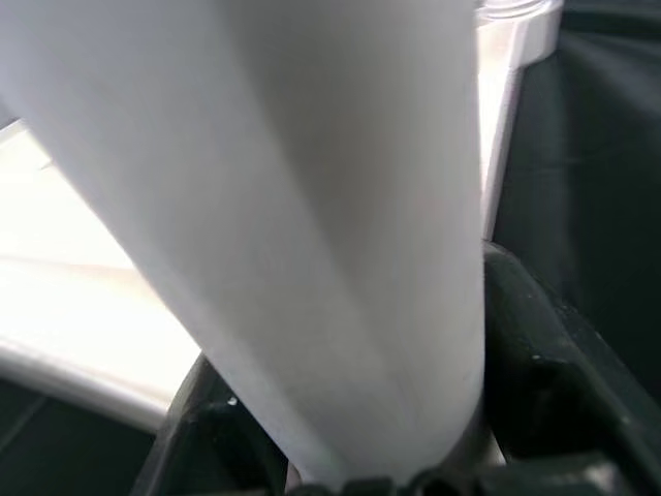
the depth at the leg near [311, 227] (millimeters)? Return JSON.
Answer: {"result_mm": 53}
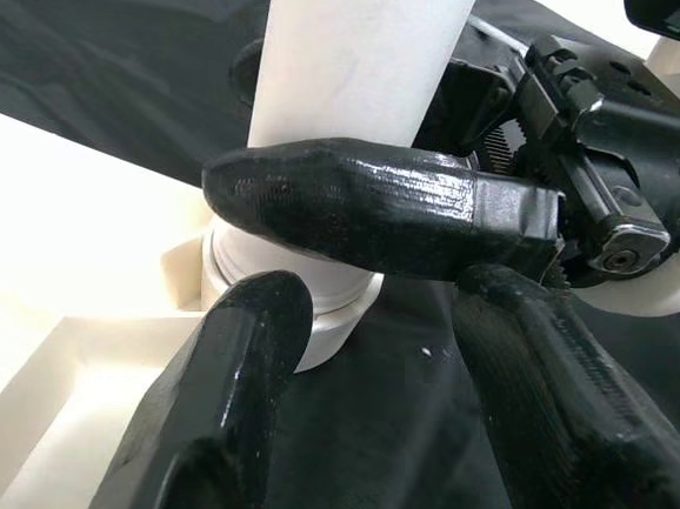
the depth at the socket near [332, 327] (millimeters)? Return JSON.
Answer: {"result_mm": 138}
